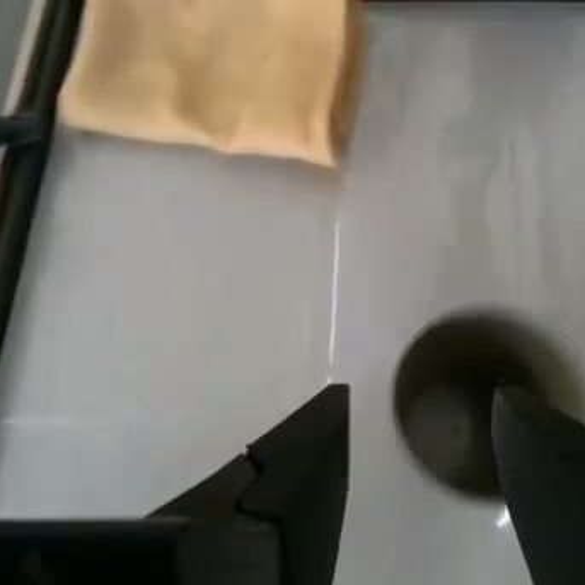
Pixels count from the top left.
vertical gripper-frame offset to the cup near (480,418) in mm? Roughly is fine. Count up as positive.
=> -119
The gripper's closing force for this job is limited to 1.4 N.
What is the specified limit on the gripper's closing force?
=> 1.4 N
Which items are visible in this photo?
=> A cup, a tan cloth-like item, a dark bar and gripper fingers.
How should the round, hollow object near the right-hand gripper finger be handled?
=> It should be gripped gently by its wall or rim and kept steady while being lifted.
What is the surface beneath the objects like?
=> It is a smooth, glossy, pale grey surface with thin lines resembling tile joints.
